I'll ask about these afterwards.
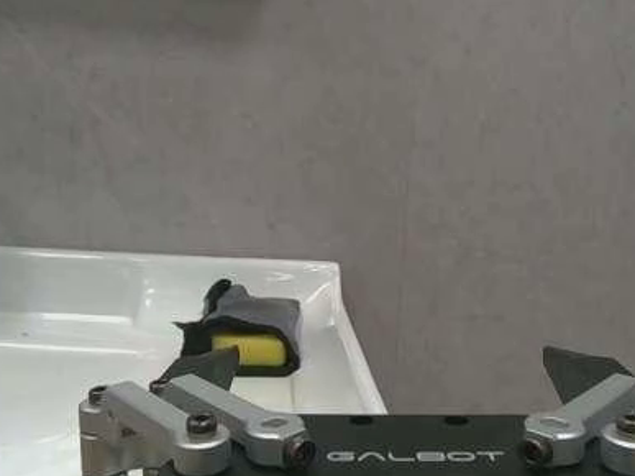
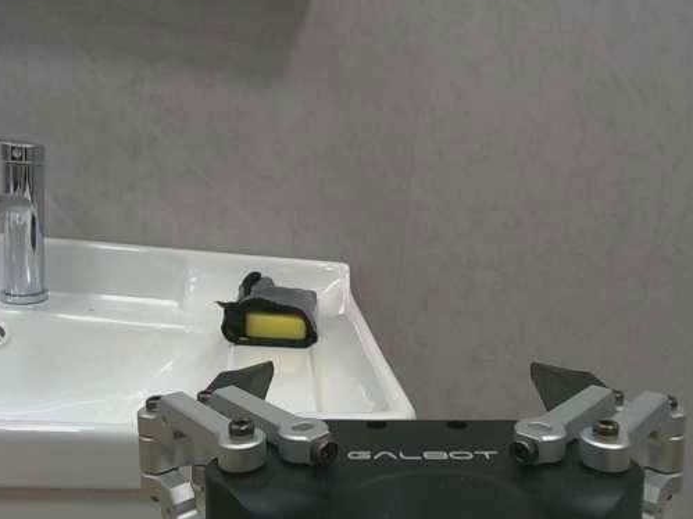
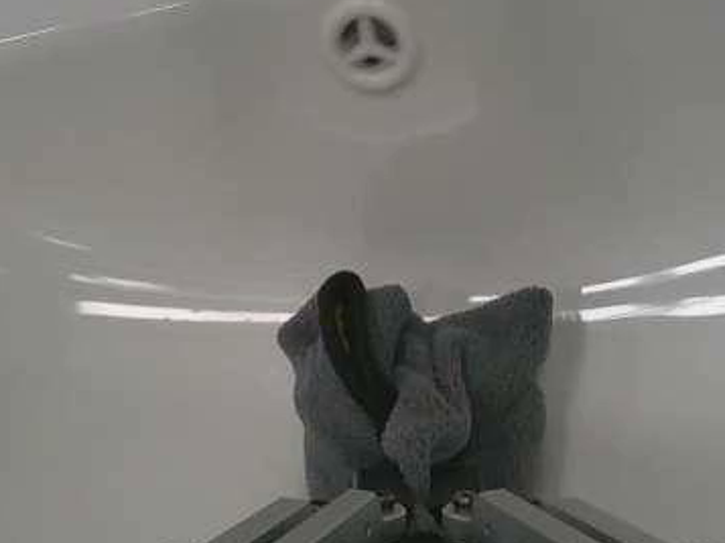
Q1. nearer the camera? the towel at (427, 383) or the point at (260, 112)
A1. the towel at (427, 383)

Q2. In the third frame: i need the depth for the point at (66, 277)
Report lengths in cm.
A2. 30.7 cm

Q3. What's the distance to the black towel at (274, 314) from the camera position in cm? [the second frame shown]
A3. 59.3 cm

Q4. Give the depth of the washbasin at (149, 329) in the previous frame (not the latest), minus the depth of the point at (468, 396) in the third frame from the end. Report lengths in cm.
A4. -14.9 cm

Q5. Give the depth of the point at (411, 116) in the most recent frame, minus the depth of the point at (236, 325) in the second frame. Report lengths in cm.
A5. -34.6 cm

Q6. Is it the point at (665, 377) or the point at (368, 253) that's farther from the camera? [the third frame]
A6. the point at (368, 253)

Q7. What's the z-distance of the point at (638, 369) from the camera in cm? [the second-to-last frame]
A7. 86.3 cm

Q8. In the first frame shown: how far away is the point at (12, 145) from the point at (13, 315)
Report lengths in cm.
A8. 18.5 cm

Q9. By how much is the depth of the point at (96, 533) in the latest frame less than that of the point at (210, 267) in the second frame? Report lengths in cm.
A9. 47.3 cm

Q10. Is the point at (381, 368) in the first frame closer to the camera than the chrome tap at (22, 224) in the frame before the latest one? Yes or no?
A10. no

